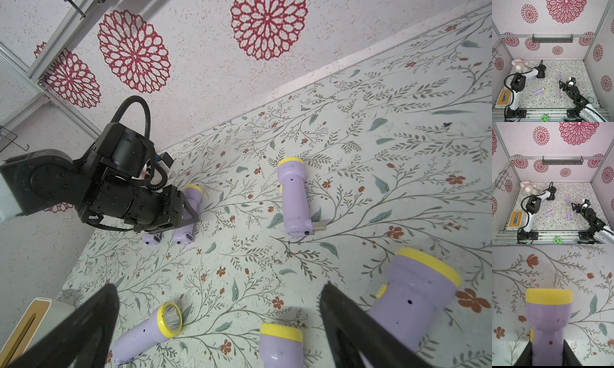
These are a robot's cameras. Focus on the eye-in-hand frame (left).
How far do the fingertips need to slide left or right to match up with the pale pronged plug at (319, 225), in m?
right by 0.14 m
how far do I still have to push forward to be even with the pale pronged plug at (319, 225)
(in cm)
17 cm
